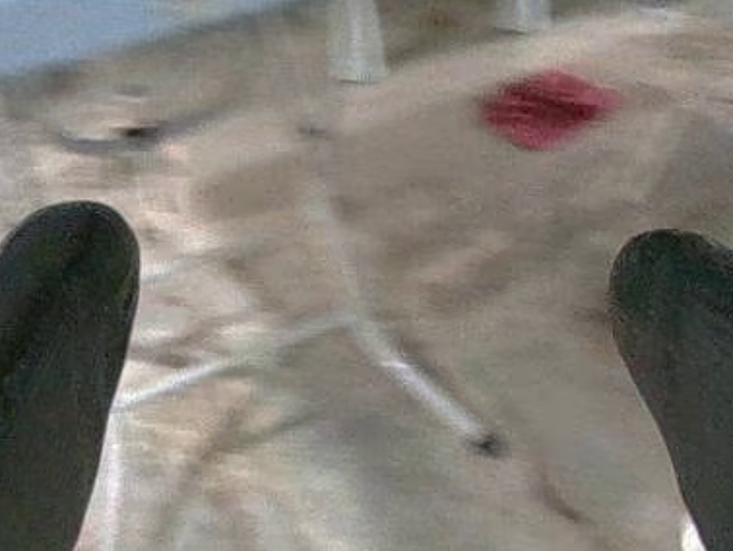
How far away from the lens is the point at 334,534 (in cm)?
92.6

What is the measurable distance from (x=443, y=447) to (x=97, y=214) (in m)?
0.93

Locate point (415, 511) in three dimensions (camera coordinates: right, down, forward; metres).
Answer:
(0.056, 0.271, 0.935)

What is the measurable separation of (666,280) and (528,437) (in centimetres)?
92.7

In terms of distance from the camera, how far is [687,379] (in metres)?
0.09

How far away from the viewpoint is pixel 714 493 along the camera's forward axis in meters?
0.09

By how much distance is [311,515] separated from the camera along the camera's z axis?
3.106ft

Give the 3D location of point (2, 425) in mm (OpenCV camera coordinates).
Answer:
(-29, 12, 63)

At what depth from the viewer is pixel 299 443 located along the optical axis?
102.0 cm

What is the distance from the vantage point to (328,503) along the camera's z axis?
95.4 centimetres

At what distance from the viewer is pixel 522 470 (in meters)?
0.95

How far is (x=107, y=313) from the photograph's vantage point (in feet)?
0.29

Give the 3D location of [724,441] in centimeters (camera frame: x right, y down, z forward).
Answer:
(3.6, 1.6, 8.1)

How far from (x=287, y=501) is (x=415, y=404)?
20.4 centimetres

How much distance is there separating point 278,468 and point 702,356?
3.132ft

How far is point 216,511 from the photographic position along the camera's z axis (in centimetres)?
96.7

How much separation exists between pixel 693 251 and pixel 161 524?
96.6 cm

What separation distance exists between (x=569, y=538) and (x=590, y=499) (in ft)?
0.18
